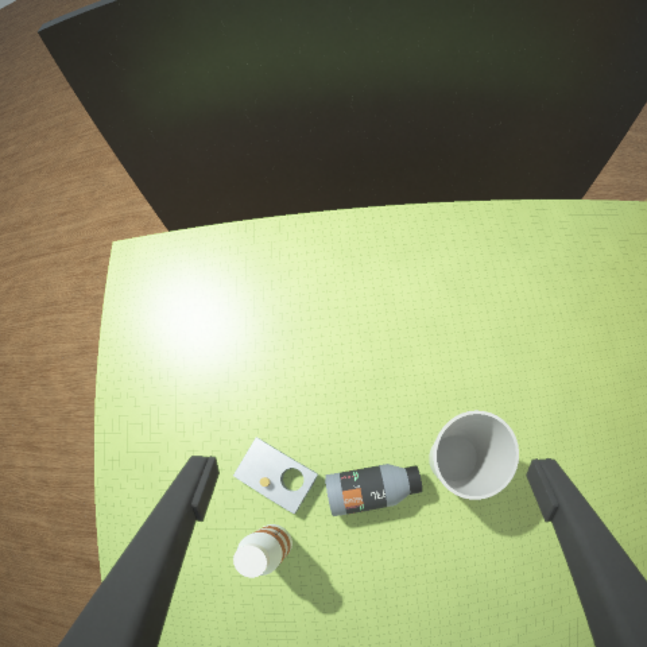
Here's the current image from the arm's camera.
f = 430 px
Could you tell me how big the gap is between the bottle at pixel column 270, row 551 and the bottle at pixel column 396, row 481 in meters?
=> 0.055
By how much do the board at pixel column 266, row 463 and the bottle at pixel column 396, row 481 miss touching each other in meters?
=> 0.009
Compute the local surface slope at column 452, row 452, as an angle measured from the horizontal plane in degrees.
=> 0
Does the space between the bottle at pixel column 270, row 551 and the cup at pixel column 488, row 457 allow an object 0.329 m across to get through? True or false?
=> false
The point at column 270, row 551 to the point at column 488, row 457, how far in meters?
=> 0.240
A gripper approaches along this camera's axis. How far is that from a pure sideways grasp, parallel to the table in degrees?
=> 70
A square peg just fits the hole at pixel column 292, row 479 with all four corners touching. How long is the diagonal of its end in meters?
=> 0.026
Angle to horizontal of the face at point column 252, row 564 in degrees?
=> 0
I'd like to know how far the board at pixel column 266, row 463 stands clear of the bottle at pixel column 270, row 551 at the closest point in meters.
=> 0.023
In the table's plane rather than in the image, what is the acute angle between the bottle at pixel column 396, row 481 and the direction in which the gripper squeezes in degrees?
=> 11
